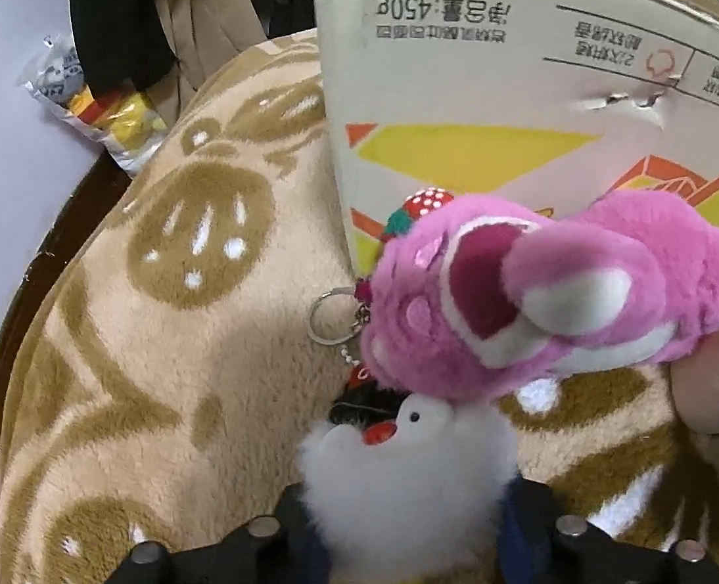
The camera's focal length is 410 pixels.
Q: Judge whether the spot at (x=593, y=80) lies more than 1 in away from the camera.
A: Yes.
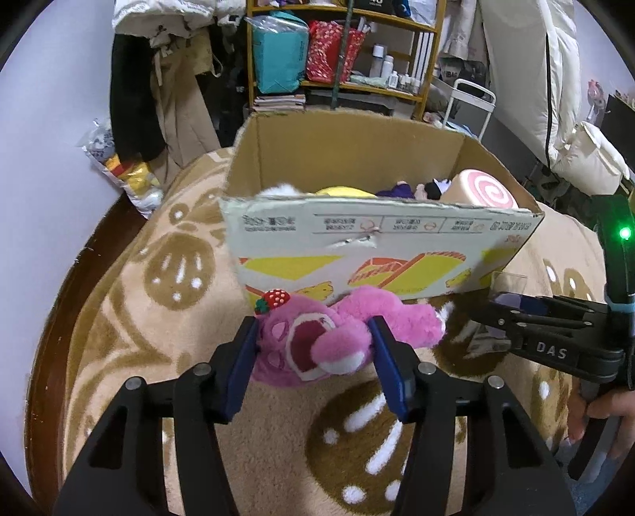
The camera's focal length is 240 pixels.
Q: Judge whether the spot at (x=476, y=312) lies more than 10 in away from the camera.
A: No.
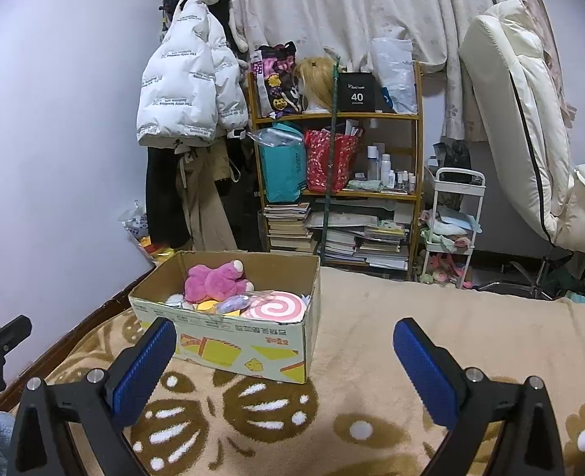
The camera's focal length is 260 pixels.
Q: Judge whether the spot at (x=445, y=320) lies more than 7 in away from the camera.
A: Yes.
